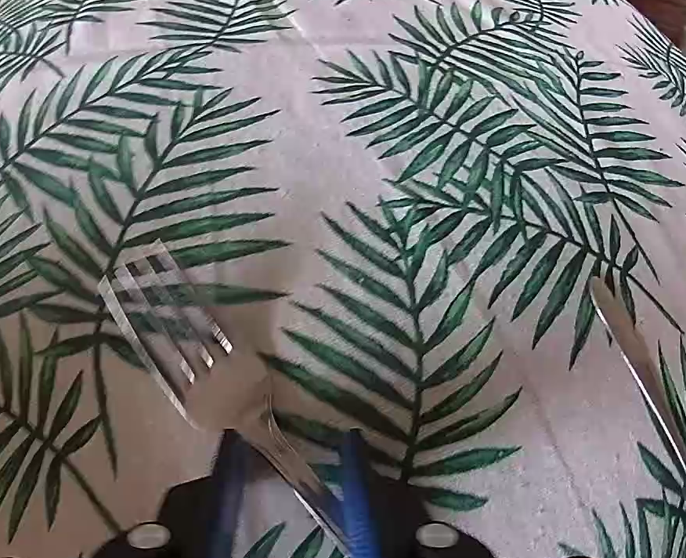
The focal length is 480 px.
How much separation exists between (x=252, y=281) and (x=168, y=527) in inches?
3.39

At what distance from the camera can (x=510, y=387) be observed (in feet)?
0.455

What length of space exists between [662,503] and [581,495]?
0.120 ft

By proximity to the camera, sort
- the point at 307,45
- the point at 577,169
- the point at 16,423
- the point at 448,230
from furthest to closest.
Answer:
the point at 307,45
the point at 577,169
the point at 448,230
the point at 16,423

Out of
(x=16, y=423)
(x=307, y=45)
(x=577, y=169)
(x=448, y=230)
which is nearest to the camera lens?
(x=16, y=423)

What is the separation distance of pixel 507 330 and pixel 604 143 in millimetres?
120

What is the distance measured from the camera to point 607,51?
0.246 m

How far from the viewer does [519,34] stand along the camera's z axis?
0.768ft

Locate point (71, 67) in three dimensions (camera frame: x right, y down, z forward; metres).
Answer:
(-0.130, -0.109, 0.195)

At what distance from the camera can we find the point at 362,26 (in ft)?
0.727

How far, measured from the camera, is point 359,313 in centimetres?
14.6

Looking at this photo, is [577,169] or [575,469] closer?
[575,469]

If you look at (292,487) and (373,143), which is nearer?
(292,487)

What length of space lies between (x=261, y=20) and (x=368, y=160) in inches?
4.26

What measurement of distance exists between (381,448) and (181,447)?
56mm

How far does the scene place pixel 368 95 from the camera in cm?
19.2

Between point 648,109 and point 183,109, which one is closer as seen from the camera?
point 183,109

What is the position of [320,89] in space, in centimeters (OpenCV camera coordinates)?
(-0.8, -8.0, 19.3)

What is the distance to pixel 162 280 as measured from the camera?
0.475ft

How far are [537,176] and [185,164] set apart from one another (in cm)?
13.7

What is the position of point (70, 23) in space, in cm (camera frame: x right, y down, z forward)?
(-15.1, -15.4, 21.8)

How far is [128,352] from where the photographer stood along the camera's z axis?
133 millimetres

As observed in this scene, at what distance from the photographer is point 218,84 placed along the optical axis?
0.192 m
